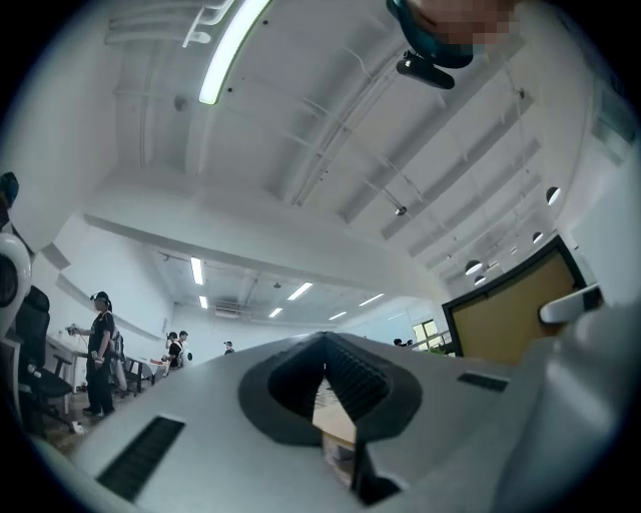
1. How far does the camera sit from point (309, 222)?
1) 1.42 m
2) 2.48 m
2)
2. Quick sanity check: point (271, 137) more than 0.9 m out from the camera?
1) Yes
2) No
1)
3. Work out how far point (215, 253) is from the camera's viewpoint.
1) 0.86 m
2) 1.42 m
2)
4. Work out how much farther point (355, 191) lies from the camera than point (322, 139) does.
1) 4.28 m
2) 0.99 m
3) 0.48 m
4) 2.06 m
2)
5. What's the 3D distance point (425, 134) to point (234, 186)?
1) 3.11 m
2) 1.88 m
1)
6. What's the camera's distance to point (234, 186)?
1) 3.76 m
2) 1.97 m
2)
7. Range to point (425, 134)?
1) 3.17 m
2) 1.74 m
2)
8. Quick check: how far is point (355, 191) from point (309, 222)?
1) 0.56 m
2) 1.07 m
2)
